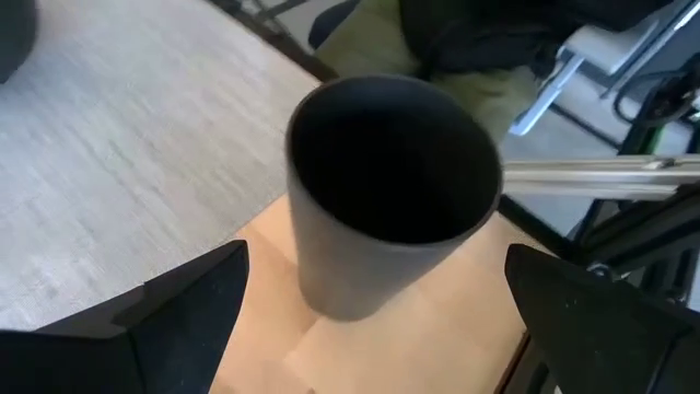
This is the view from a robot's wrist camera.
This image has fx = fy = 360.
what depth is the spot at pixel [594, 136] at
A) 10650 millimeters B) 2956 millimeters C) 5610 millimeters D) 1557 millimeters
D
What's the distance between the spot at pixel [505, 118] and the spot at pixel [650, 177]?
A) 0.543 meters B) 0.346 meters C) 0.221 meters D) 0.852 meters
A
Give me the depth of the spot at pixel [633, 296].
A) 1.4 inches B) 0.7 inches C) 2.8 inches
C
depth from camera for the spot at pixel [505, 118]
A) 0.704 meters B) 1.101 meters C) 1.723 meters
A
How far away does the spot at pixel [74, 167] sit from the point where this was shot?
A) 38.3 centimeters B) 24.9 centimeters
B
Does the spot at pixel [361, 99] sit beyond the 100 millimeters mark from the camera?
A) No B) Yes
B
